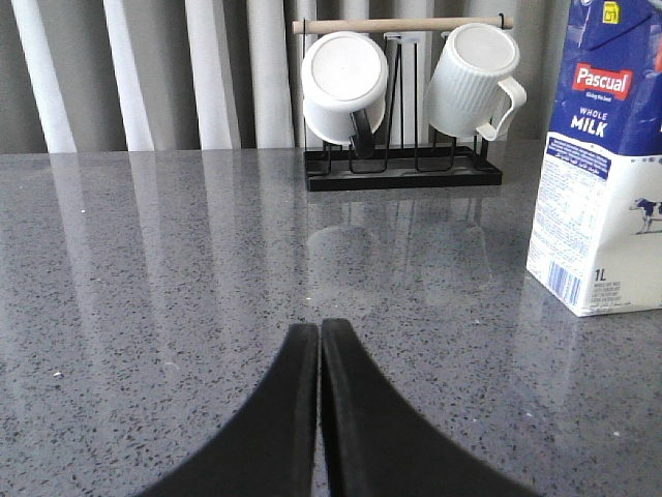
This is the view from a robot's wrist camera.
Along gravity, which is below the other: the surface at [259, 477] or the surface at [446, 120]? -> surface at [446, 120]
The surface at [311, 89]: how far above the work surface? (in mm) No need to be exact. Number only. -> 116
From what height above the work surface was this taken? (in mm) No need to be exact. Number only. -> 189
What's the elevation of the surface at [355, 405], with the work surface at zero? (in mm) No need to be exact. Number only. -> 133
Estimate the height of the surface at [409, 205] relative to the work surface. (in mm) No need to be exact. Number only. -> 0
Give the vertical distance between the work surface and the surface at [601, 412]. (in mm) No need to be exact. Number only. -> 0
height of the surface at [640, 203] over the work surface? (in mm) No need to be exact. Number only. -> 80
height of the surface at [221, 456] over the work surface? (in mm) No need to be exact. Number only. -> 136
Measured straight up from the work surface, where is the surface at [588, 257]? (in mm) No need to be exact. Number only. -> 41
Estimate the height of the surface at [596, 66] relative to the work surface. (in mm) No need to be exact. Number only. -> 152
